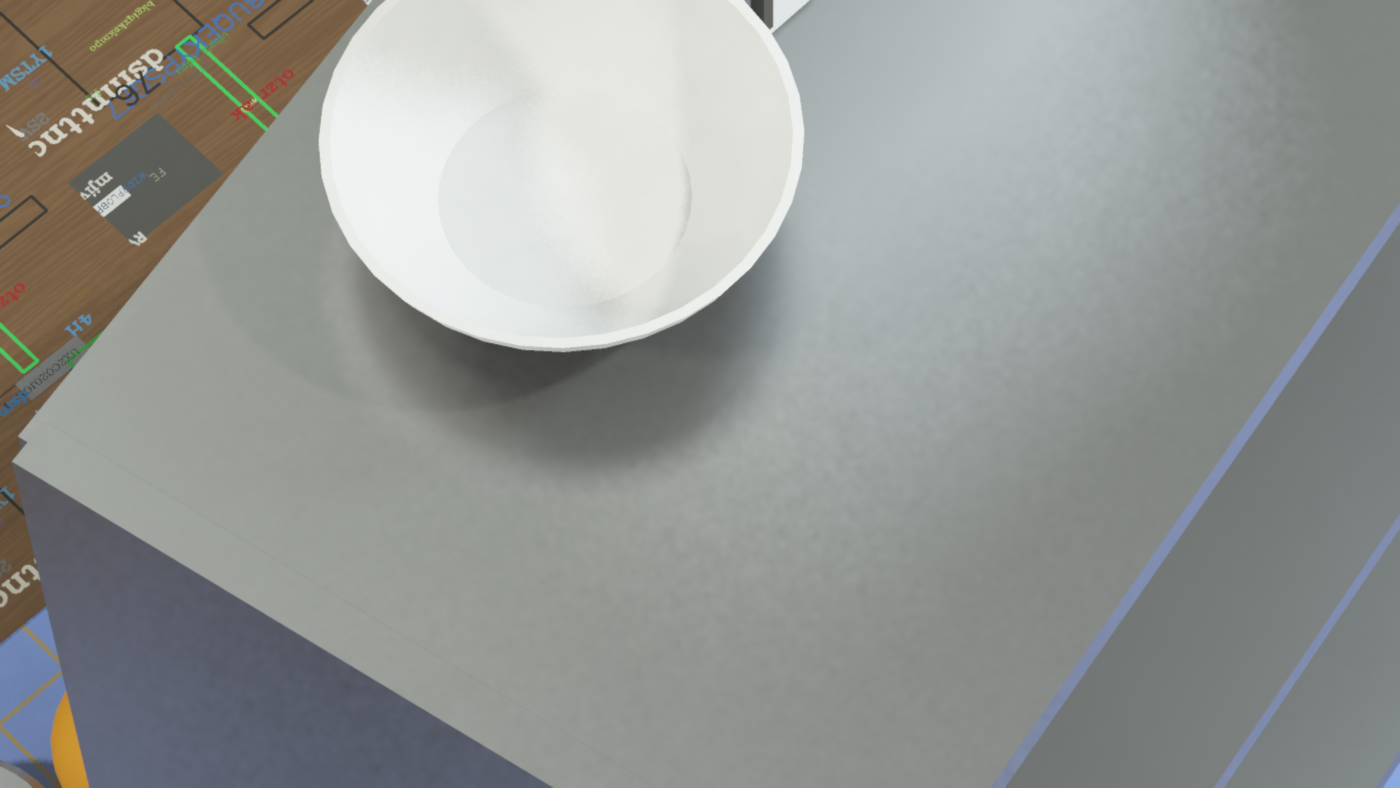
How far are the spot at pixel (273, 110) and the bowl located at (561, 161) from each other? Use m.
1.4
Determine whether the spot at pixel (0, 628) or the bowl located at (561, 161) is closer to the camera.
bowl located at (561, 161)
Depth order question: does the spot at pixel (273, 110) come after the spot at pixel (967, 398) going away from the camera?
Yep.
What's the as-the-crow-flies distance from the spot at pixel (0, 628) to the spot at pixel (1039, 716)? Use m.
1.4
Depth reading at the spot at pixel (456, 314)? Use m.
1.6
